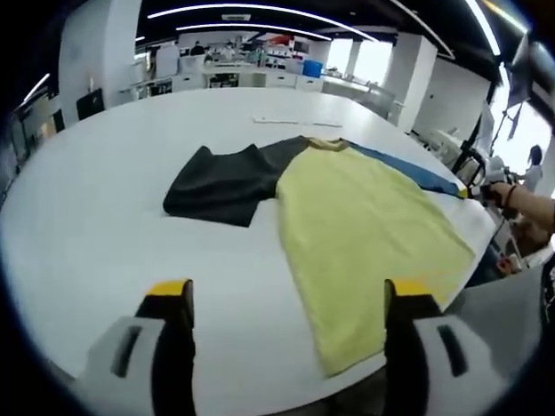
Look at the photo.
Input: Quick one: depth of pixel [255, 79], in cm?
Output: Approx. 227.3 cm
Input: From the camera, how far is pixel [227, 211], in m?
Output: Approx. 0.251 m
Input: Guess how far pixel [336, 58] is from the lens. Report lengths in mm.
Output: Approx. 4206 mm
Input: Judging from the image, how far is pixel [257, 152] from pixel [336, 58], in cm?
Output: Approx. 622.5 cm
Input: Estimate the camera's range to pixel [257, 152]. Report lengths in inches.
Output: Approx. 13.9 in
